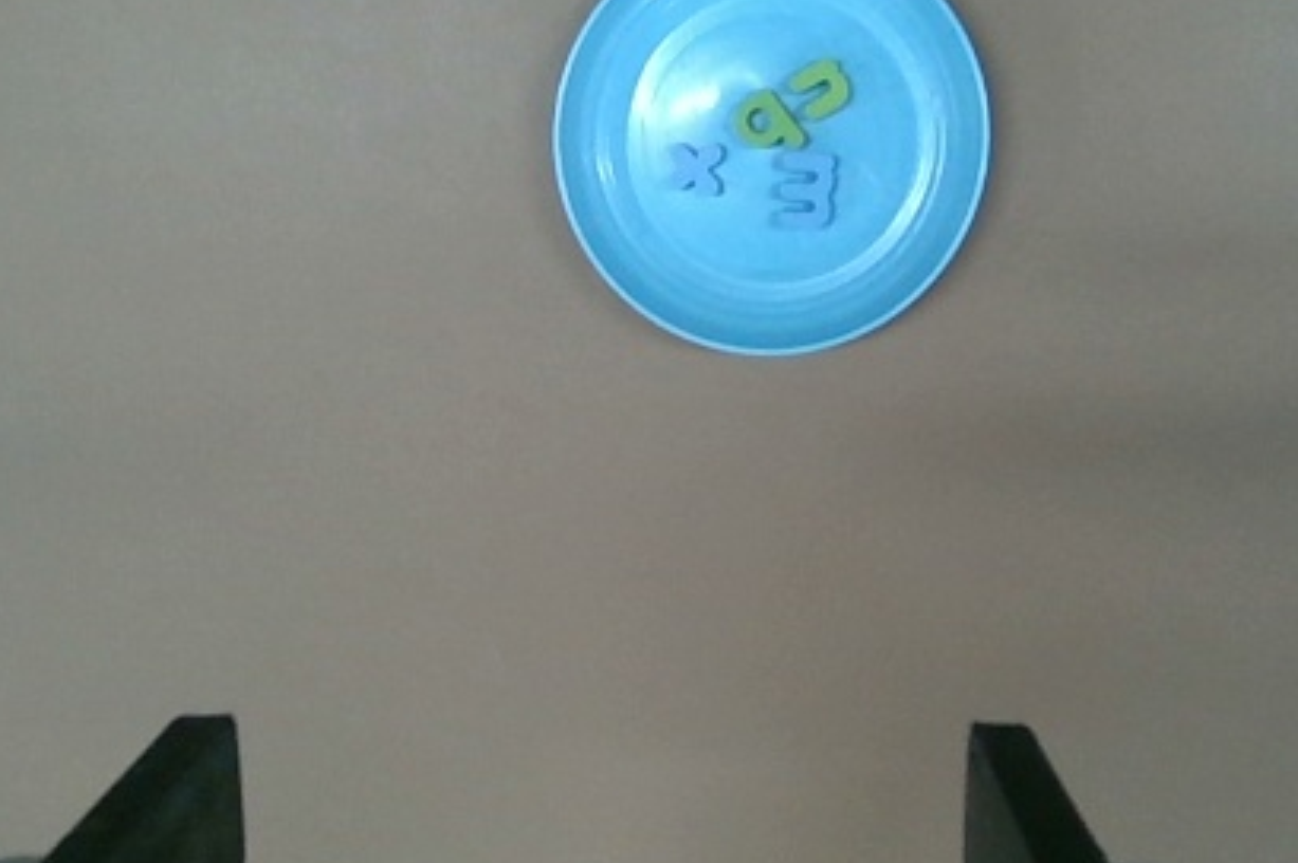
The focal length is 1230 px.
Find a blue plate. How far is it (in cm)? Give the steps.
Location: (772, 99)
Opposite edges: (553, 136), (988, 136)
Apparent size = 988 - 553 = 435 px
Physical size ≈ 20.0 cm
Depth = focal length · physical size / apparent size = 1230 · 20.0 / 435 = 56.6 cm
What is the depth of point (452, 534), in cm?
63.3
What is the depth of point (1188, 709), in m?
0.609
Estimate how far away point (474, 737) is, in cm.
65.0
